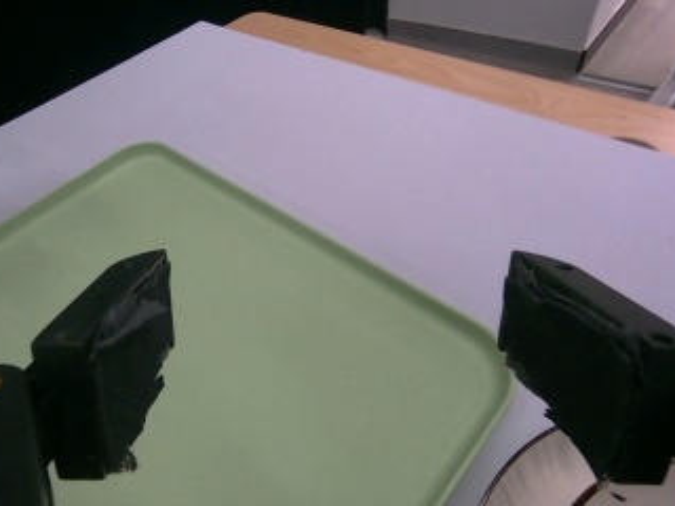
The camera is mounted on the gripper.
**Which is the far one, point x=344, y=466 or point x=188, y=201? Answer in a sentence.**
Out of point x=344, y=466 and point x=188, y=201, the one further from the camera is point x=188, y=201.

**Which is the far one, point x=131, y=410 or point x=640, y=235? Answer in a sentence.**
Out of point x=131, y=410 and point x=640, y=235, the one further from the camera is point x=640, y=235.

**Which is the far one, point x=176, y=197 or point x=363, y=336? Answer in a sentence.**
Out of point x=176, y=197 and point x=363, y=336, the one further from the camera is point x=176, y=197.

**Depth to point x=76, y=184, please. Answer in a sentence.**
The distance between the camera and point x=76, y=184 comes out to 38.9 centimeters.

